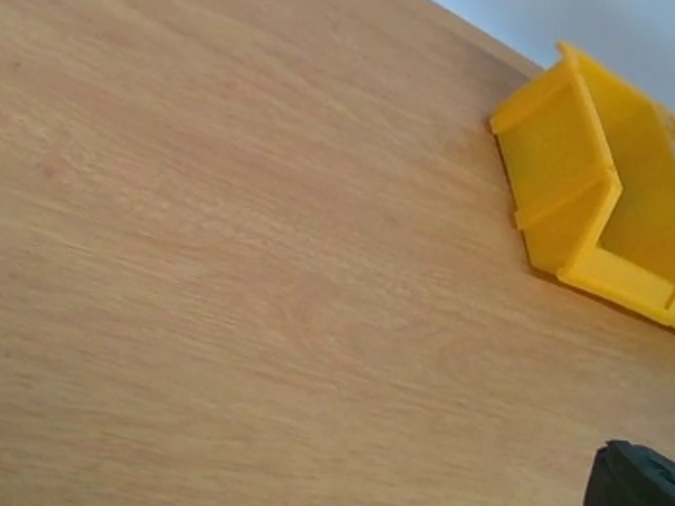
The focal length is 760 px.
[request] Distance from camera to the spot at x=627, y=168 minus distance to the spot at x=439, y=493: what is it?
(A) 14.4 inches
(B) 20.9 inches
(C) 9.9 inches
(D) 6.8 inches
[reply] C
[request] So how much further back is the spot at x=439, y=77 than the spot at x=468, y=503, then?
(A) 16.4 inches
(B) 8.4 inches
(C) 4.3 inches
[reply] B
[request] How far is the spot at x=0, y=2 from me, looking through this camera?
(A) 13.2 inches
(B) 6.1 inches
[reply] A
[request] For this image, determine the depth of the spot at x=168, y=376.
(A) 24.1 inches
(B) 5.8 inches
(C) 11.8 inches
(D) 2.8 inches
[reply] C
[request] How far into the scene is the spot at x=449, y=360, counting from the camera?
(A) 4.1 inches
(B) 2.0 inches
(C) 16.7 inches
(D) 8.3 inches
[reply] C
